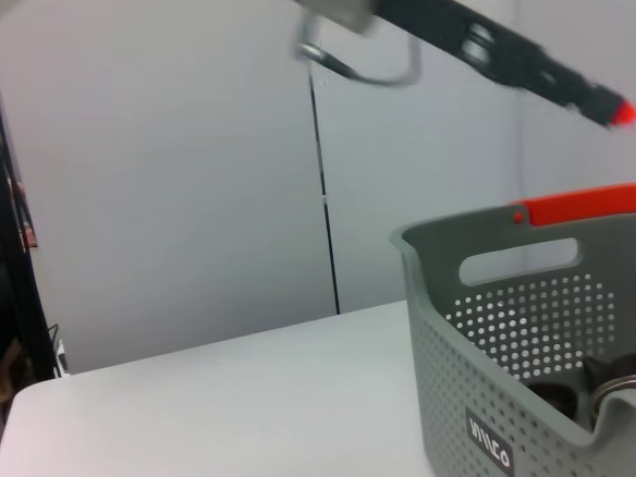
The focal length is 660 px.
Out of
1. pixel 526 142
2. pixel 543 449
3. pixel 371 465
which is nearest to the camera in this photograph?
pixel 543 449

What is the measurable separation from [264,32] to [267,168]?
17.5 centimetres

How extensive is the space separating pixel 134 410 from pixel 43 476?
114mm

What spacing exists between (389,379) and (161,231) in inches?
15.06

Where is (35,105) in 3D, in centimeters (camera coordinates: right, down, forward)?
(-34.2, -16.2, 81.3)

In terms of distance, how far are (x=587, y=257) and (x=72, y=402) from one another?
548 mm

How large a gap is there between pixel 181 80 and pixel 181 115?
0.045 m

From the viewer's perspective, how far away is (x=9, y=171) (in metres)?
1.182

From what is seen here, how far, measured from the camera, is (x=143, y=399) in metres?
0.712

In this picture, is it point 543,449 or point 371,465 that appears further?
point 371,465

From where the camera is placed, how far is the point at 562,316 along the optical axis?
578 millimetres

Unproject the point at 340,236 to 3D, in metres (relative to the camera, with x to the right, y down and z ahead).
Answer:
(0.032, -0.002, 0.954)

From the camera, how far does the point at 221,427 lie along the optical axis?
636 mm

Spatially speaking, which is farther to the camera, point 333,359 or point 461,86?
point 461,86

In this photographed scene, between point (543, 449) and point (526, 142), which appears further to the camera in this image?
point (526, 142)

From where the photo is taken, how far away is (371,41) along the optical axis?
0.866 meters

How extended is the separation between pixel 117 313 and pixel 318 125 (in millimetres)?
373

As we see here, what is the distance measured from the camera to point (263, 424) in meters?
0.632

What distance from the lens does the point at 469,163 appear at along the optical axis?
0.927m

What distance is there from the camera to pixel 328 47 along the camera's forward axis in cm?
86.8

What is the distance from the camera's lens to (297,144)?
2.956 feet

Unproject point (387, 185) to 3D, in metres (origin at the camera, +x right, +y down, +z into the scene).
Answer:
(0.098, -0.075, 0.934)

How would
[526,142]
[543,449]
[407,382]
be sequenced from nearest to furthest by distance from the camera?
[543,449], [407,382], [526,142]
